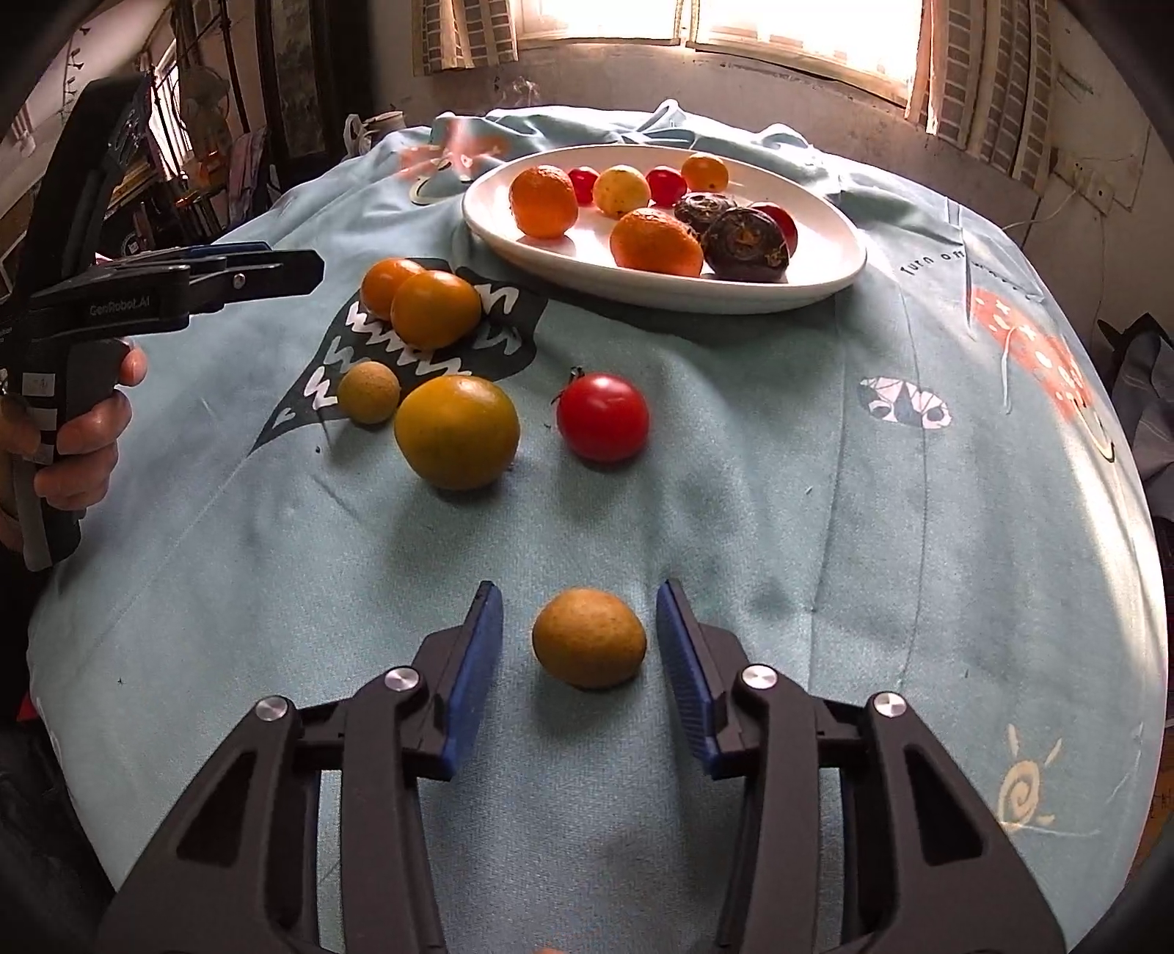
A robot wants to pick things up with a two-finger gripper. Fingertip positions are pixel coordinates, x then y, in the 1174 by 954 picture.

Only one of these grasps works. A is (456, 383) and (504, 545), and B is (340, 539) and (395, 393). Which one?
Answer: A

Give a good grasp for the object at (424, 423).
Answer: [[380, 458], [554, 448]]

